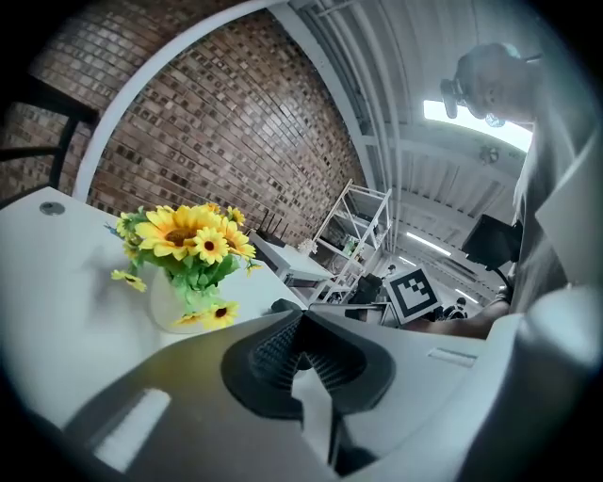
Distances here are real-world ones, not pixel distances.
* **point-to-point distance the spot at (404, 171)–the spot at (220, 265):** 3.13 m
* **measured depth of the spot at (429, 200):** 2.27 m
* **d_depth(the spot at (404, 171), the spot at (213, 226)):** 2.00 m
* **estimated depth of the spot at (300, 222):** 1.63 m
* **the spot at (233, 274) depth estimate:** 0.38 m
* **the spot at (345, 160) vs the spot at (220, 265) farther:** the spot at (345, 160)
